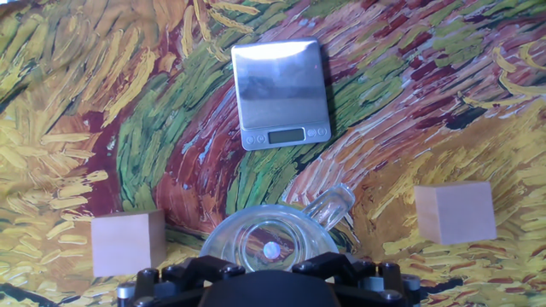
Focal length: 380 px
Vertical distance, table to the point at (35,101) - 0.000 meters
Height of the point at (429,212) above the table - 0.034 meters
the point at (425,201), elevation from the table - 0.027 meters
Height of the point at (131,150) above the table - 0.000 meters
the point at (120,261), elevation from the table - 0.056 meters
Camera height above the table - 0.458 meters
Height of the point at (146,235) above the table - 0.055 meters
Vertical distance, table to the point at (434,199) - 0.047 meters
